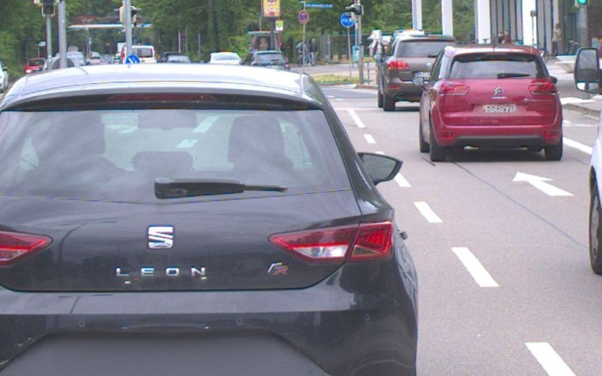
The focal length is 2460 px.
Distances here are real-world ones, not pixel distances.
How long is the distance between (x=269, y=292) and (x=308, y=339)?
207mm

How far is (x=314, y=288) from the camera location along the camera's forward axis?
24.4 ft

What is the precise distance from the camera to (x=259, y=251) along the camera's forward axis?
7.39 m

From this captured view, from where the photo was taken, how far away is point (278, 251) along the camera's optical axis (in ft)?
24.2

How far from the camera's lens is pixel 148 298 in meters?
7.31

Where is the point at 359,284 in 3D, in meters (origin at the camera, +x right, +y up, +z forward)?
(0.18, -0.29, 7.45)

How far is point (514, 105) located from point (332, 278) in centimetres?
2497

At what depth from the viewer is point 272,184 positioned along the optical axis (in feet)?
24.7

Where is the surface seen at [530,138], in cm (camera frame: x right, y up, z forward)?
(303, 66, 3239)

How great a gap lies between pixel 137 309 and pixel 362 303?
2.23ft

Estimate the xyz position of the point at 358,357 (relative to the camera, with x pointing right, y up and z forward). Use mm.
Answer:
(171, -505, 7403)

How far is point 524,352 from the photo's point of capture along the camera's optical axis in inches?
493

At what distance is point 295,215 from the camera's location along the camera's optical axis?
293 inches

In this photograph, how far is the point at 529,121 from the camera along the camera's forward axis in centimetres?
3241

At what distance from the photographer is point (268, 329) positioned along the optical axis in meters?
7.43

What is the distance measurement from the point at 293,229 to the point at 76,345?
80cm
